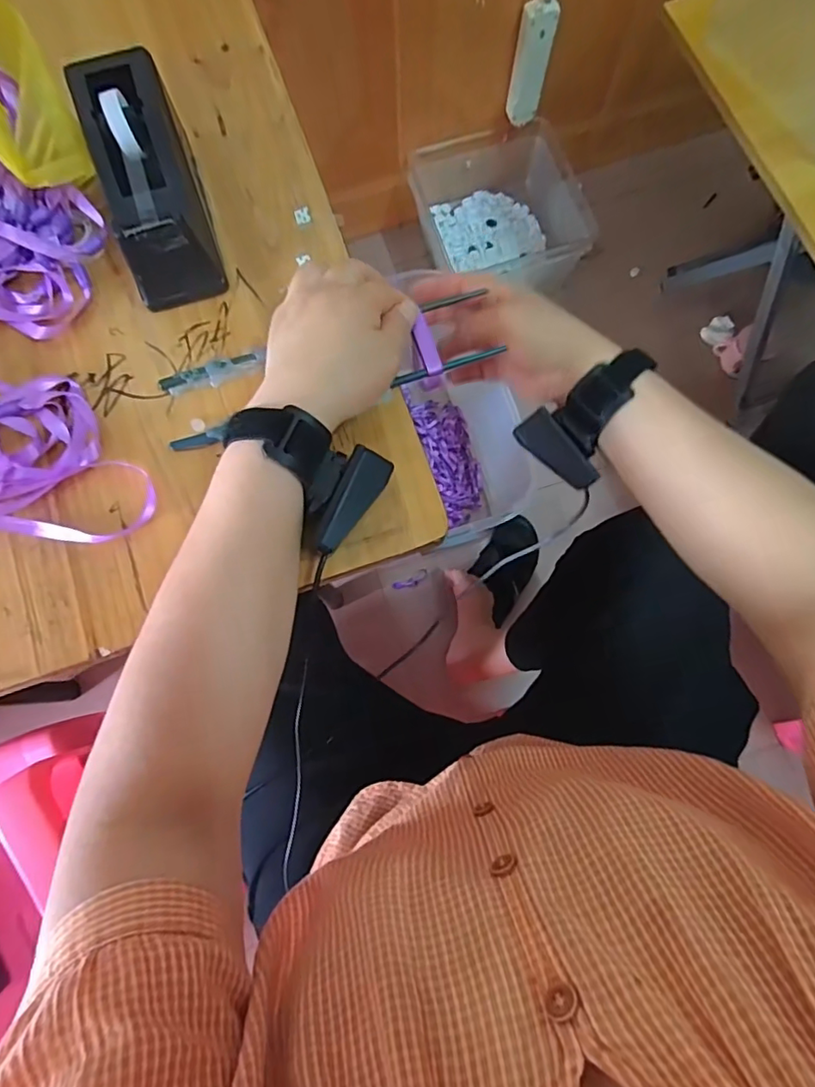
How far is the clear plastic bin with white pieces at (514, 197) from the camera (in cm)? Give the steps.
Edge pixels: (494, 130), (539, 290)
True size ≈ 34.1 cm
Apparent size = √((539 - 494)² + (290 - 130)²) = 166 px
Focal length ≈ 550 px
Distance from the camera = focal length × true size / apparent size = 550 × 34.1 / 166 = 113.0 cm
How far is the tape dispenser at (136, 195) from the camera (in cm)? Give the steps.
Edge pixels: (109, 53), (188, 305)
True size ≈ 17.8 cm
Apparent size = √((188 - 109)² + (305 - 53)²) = 264 px
Distance from the camera = focal length × true size / apparent size = 550 × 17.8 / 264 = 37.1 cm
